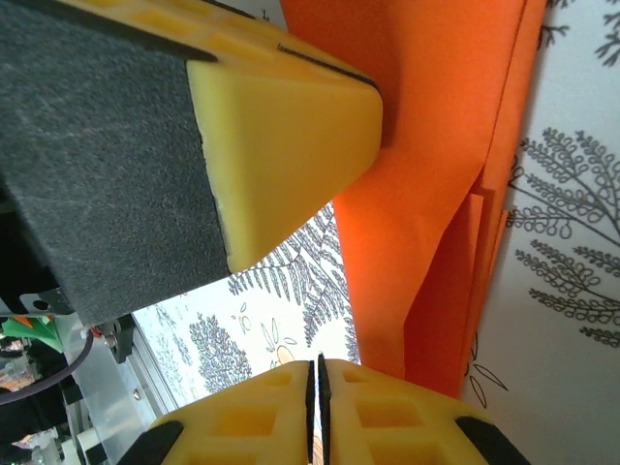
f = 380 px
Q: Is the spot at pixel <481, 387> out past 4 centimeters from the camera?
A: yep
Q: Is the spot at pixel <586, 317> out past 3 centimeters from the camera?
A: yep
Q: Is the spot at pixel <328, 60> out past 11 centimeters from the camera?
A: nope
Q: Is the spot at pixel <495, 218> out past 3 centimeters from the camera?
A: yep
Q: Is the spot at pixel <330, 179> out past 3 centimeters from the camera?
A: yep
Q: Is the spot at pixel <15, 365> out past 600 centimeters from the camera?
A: nope
